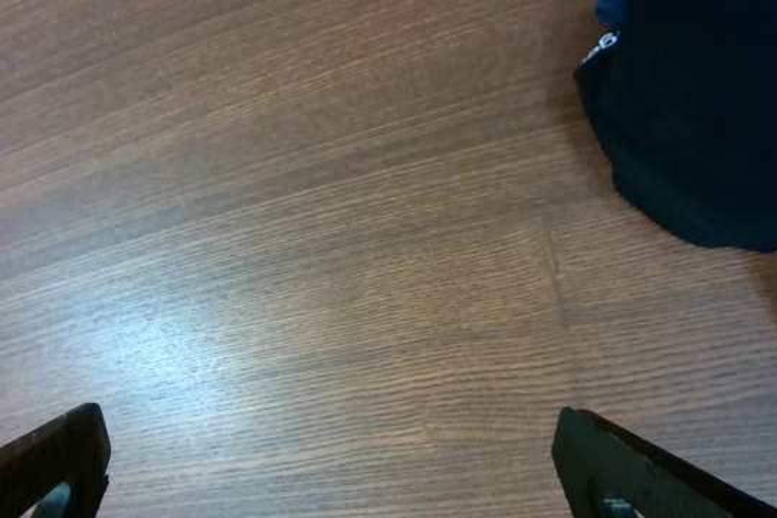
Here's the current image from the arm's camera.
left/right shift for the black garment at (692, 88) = right 15 centimeters
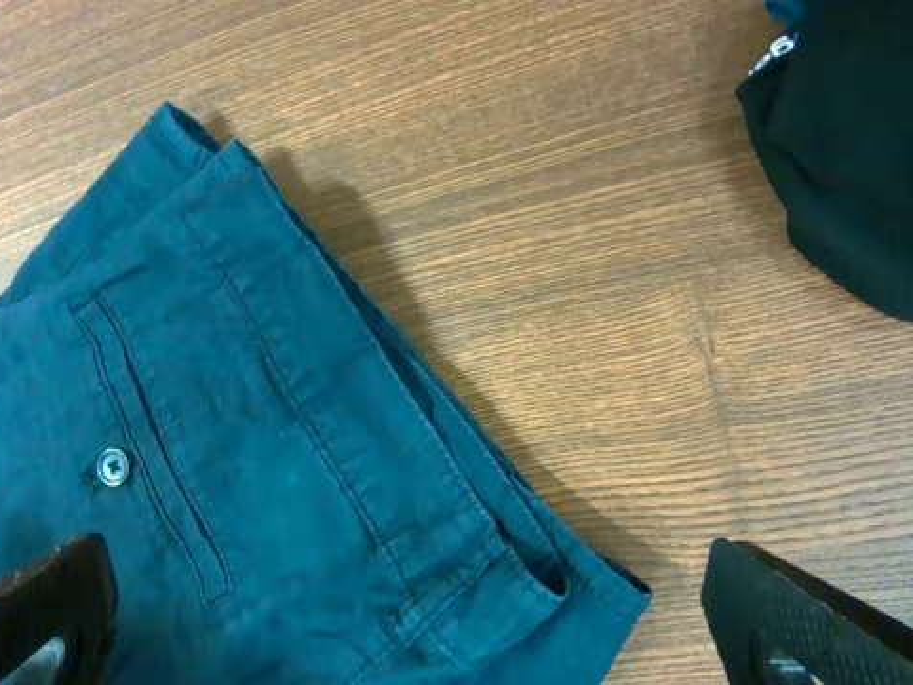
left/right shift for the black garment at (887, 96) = right 15 centimeters
